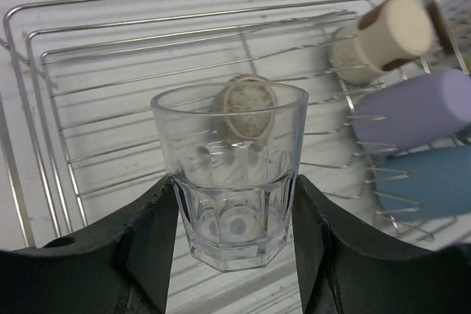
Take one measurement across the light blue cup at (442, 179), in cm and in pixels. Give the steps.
Physical span ≈ 6.3 cm
Edges: (437, 149), (448, 215)
Apparent span = √((448 - 437)² + (215 - 149)²) = 67 px
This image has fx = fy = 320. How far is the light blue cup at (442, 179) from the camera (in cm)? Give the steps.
Depth = focal length × physical span / apparent span = 320 × 6.3 / 67 = 30.1 cm
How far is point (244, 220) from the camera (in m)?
0.127
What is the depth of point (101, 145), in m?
0.300
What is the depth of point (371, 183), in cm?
39.4
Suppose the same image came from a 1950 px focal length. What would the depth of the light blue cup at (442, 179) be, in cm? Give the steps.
Depth = focal length × physical span / apparent span = 1950 × 6.3 / 67 = 183.4 cm
